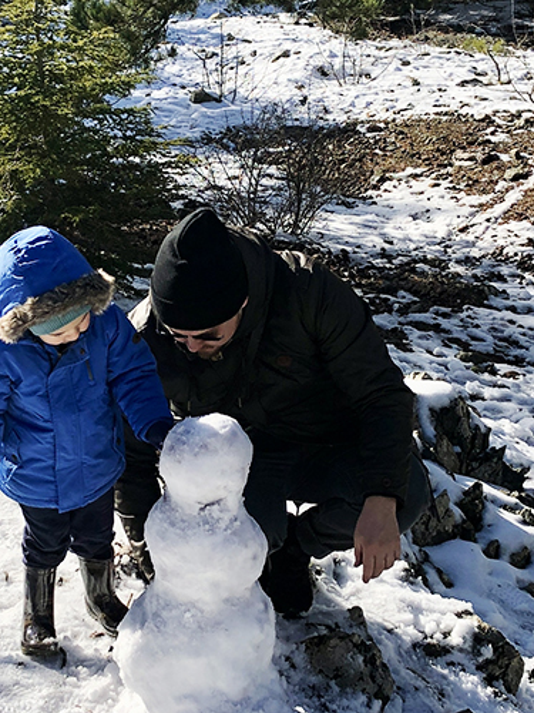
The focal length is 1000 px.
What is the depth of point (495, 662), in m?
3.535
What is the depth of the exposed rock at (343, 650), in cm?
306.6
